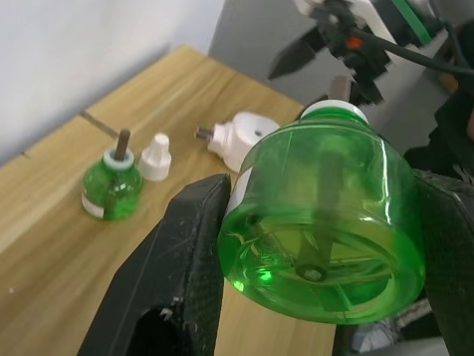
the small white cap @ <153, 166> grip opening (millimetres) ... 25
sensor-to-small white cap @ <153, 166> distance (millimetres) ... 335
